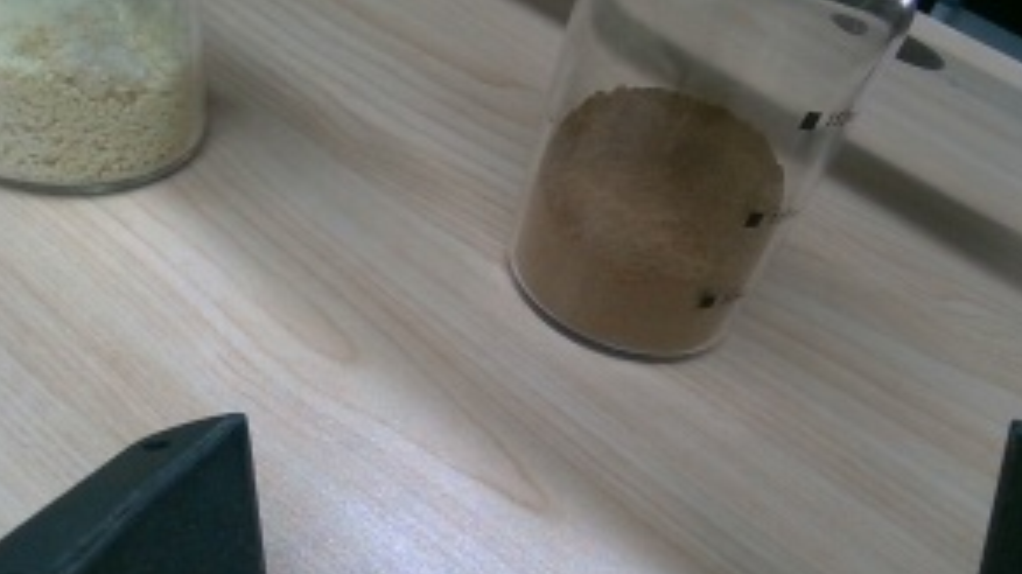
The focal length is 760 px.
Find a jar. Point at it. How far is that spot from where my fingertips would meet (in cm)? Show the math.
Where the fingertips would meet: pixel (611, 447), depth ≈ 11.2 cm
Jar: pixel (719, 61), depth ≈ 12.6 cm
Forward = object depth − fingertip depth = 12.6 − 11.2 = 1.4 cm
Right of the fingertips ≈ 1.9 cm
Down from the fingertips ≈ -6.3 cm
Distance = √(forward² + right² + down²) = √(1.4² + 1.9² + (-6.3)²) = 6.7 cm
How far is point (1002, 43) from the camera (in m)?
1.511
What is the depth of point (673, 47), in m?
0.128
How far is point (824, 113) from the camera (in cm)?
13.2
